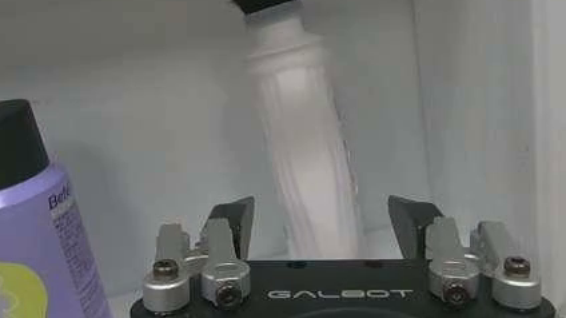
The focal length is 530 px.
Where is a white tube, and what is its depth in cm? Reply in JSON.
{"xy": [301, 142], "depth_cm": 21.9}
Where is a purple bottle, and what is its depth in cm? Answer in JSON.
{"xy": [20, 267], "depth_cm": 19.8}
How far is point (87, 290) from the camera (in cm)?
21.9
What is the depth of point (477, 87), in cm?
21.8
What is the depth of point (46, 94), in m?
0.26
